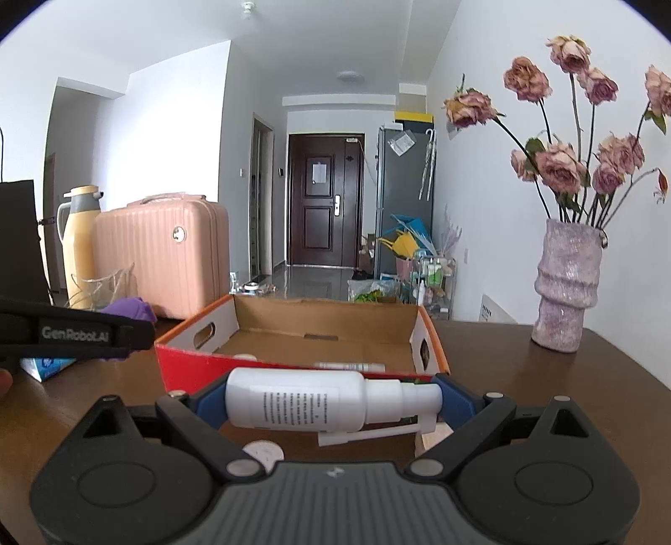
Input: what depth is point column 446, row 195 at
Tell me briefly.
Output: Its depth is about 232.2 centimeters.
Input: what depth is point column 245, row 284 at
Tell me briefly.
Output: Its depth is about 330.0 centimeters.
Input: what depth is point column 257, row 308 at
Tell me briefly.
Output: Its depth is about 53.5 centimeters.
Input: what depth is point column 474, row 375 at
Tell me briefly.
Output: Its depth is about 42.1 centimeters.
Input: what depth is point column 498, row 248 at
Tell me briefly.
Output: Its depth is about 131.9 centimeters.
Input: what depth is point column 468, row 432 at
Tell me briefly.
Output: Its depth is about 6.9 centimeters.
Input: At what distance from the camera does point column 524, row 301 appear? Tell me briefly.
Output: Point column 524, row 301 sits about 103.6 centimeters away.
